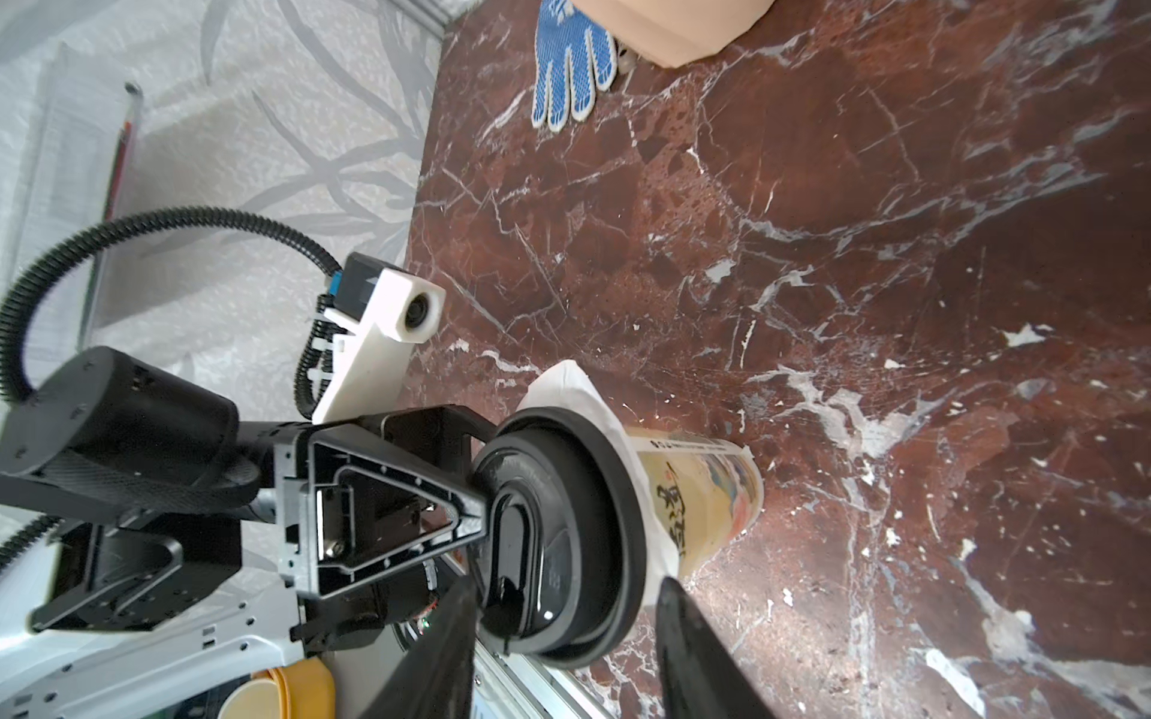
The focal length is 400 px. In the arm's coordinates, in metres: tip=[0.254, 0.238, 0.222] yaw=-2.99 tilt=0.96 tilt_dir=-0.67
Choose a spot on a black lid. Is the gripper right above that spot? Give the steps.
Black lid: at (560, 535)
Where the gripper would land: (673, 551)
Offset right in the image: about -0.029 m
Offset up in the image: about 0.003 m
Image right, in the arm's axes = (cos(yaw), sin(yaw)) = (cos(-2.99), sin(-2.99)) = (-0.989, -0.151)
Image up, in the arm's axes = (-sin(yaw), cos(yaw)) = (0.151, -0.989)
Move = offset right * image right + offset up * image up = -0.029 * (-0.989, -0.151) + 0.003 * (0.151, -0.989) = (0.029, 0.001) m
New position = tip + move = (0.254, 0.238) + (0.029, 0.001) = (0.283, 0.239) m
Length of the move = sqrt(0.029^2 + 0.001^2) = 0.029 m
Lined up (within 0.02 m)? 0.029 >= 0.02, so no
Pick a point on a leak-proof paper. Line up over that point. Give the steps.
Leak-proof paper: at (560, 378)
Where the gripper would land: (673, 551)
Offset right in the image: about -0.048 m
Offset up in the image: about 0.057 m
Image right, in the arm's axes = (cos(yaw), sin(yaw)) = (cos(-2.99), sin(-2.99)) = (-0.989, -0.151)
Image up, in the arm's axes = (-sin(yaw), cos(yaw)) = (0.151, -0.989)
Move = offset right * image right + offset up * image up = -0.048 * (-0.989, -0.151) + 0.057 * (0.151, -0.989) = (0.056, -0.049) m
New position = tip + move = (0.254, 0.238) + (0.056, -0.049) = (0.310, 0.189) m
Length of the move = sqrt(0.056^2 + (-0.049)^2) = 0.074 m
Already lined up (within 0.02 m)? 0.074 >= 0.02, so no
